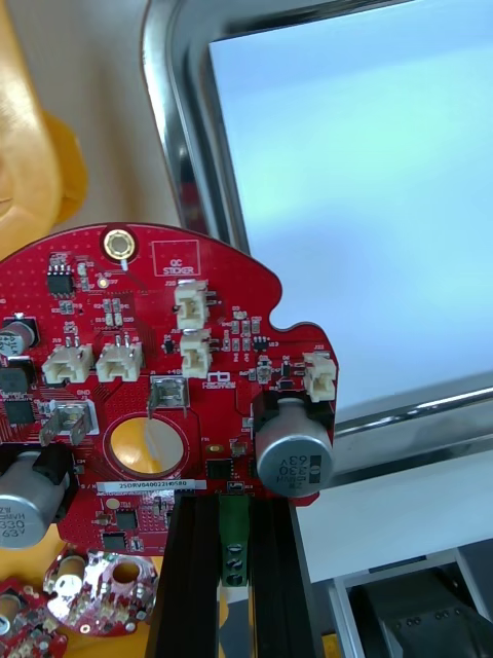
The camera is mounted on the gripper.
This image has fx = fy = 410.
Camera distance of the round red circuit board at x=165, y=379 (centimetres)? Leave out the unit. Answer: 9.6
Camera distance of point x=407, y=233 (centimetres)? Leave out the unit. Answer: 21.4
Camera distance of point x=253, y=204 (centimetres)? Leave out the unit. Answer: 20.1
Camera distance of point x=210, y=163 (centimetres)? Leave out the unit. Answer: 18.8
